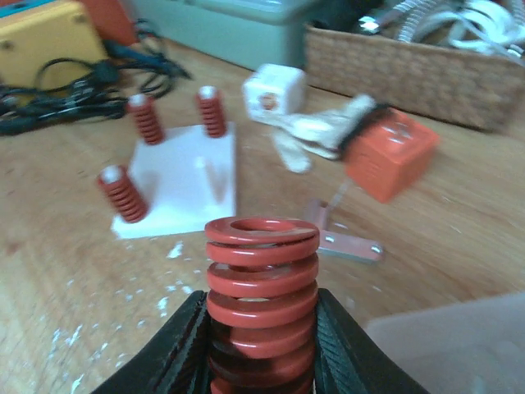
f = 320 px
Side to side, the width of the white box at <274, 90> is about 0.082 m.
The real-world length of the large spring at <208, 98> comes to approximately 0.060 m.
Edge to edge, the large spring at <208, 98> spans 0.025 m.
